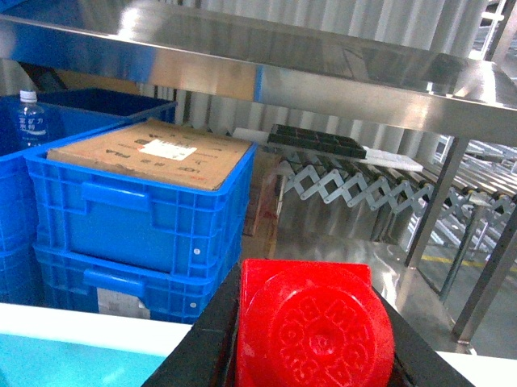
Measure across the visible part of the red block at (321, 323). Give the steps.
Actual size: about 3.2 cm
Edge pixels: (239, 323), (389, 323)
Apparent size = 389 - 239 = 150 px
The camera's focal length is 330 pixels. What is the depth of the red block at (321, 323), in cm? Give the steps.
Distance = focal length * actual size / apparent size = 330 * 3.2 / 150 = 7.0 cm
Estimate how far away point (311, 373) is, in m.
0.062
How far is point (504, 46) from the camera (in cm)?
102.4
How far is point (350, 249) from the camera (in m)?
1.369
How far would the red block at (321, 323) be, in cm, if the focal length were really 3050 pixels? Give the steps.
Distance = focal length * actual size / apparent size = 3050 * 3.2 / 150 = 65.1 cm
